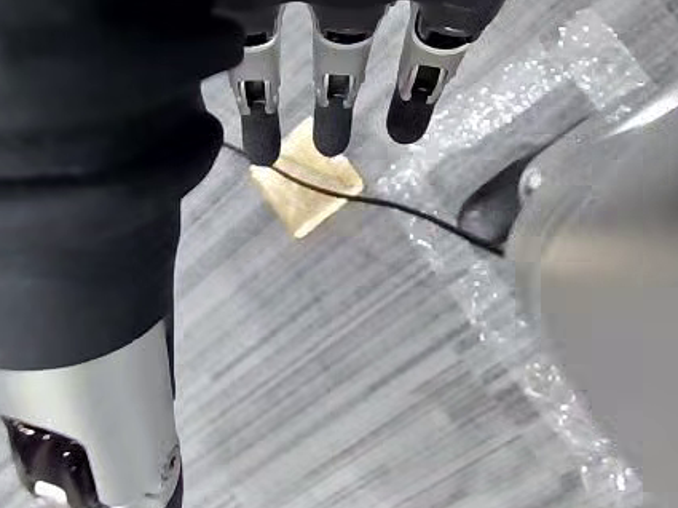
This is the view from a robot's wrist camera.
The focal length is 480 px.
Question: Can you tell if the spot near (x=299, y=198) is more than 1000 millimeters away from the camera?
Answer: no

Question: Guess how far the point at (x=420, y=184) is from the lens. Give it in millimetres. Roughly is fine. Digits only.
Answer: 633

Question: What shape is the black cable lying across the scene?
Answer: It is long and thin with gentle curves.

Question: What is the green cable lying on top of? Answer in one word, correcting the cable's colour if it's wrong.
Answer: Black

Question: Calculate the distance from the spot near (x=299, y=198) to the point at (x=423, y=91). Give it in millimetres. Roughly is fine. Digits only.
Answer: 502

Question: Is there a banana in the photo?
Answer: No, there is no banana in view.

